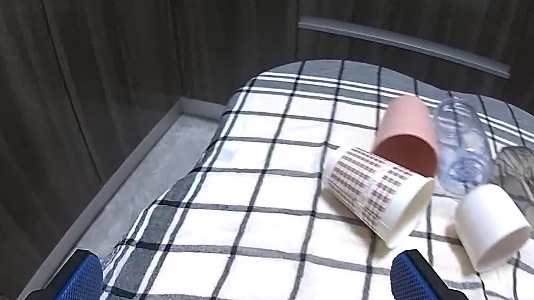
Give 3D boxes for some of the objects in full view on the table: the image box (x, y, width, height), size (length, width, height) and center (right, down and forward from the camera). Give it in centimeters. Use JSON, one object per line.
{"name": "white cup", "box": [454, 184, 78, 87], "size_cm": [6.4, 6.3, 6.2], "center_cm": [21.1, 7.7, 28.1]}
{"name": "checkered paper cup", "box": [322, 147, 112, 102], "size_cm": [10.0, 6.5, 6.7], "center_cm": [9.7, 3.7, 31.8]}

